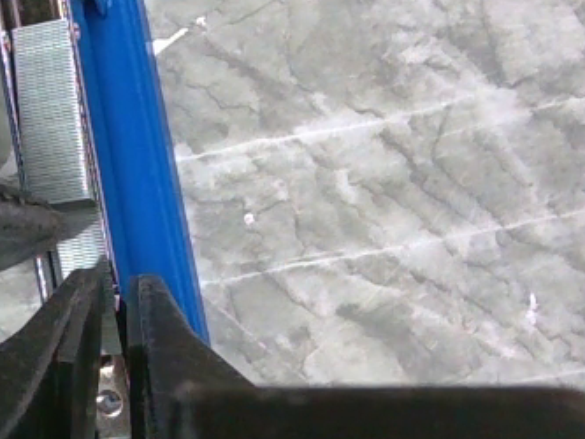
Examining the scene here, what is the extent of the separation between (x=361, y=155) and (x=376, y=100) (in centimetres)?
1.2

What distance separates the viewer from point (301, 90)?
170 mm

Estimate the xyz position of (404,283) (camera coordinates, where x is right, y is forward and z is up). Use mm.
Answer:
(24, 177, -14)

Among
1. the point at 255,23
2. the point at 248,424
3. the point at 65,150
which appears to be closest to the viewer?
the point at 248,424

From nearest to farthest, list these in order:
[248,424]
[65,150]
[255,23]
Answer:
1. [248,424]
2. [65,150]
3. [255,23]

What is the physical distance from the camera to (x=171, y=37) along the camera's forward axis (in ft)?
0.551

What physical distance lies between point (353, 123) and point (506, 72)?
0.033 m

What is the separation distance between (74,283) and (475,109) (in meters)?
0.093

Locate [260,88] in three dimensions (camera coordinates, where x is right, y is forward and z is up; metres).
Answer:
(-0.008, 0.170, 0.029)

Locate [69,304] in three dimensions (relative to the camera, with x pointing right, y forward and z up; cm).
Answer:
(-3.5, 11.7, -1.4)

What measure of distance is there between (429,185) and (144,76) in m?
0.066

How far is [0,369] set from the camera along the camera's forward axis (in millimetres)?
90

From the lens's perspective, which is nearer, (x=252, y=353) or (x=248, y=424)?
(x=248, y=424)

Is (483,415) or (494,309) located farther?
(494,309)

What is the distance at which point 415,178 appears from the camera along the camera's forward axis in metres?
0.173

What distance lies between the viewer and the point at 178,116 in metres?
0.171

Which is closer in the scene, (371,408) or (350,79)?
(371,408)

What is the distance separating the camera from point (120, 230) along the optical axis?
156 millimetres

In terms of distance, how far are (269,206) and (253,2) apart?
0.148 ft

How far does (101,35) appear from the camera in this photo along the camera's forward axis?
0.158m

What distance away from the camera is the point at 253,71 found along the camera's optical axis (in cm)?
16.9

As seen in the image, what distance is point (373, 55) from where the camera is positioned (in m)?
0.169
